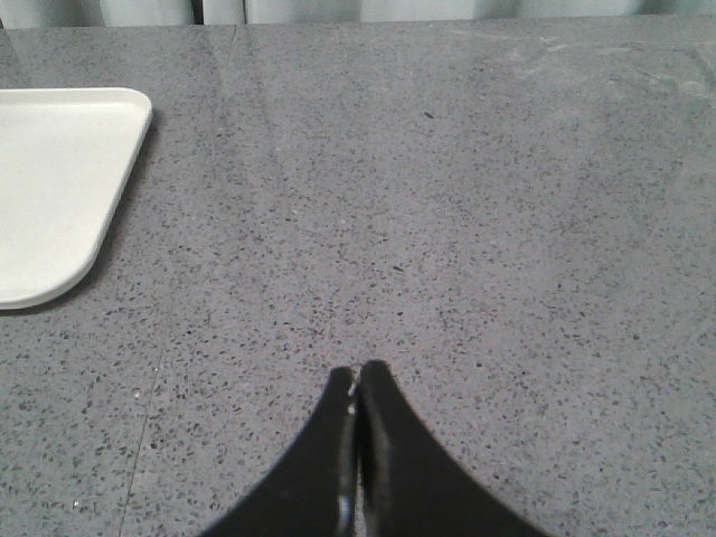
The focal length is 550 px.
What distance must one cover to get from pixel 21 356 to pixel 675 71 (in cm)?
53.4

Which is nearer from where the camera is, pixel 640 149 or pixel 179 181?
pixel 179 181

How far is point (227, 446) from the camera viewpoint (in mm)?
233

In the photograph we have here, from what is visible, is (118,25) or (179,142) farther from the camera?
(118,25)

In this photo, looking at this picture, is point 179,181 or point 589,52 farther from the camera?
point 589,52

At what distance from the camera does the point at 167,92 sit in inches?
17.88

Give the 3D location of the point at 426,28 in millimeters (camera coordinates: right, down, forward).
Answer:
(72, -226, 552)

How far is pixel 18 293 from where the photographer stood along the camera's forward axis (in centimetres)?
29.1

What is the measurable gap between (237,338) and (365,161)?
168 mm

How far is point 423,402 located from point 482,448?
1.24 inches

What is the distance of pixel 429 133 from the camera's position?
412mm

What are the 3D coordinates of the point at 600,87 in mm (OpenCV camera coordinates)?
(205, -140, 463)

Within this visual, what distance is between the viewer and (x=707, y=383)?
256 millimetres

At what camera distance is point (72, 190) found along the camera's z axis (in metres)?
0.354

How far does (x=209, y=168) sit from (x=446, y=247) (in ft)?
0.565

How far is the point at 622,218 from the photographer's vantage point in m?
0.341

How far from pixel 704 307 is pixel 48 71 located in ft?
1.711

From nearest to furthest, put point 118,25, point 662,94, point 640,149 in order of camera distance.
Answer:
point 640,149 < point 662,94 < point 118,25

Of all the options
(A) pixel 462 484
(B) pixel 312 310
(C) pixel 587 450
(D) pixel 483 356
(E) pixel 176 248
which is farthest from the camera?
(E) pixel 176 248

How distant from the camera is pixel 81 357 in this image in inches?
10.44

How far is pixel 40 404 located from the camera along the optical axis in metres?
0.247

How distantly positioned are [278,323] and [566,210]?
0.194 m

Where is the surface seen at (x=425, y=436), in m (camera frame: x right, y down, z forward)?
(0.011, 0.027, 0.084)
